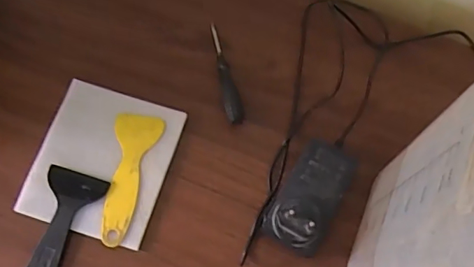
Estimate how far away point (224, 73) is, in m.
0.496
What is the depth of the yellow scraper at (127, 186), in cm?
46.7
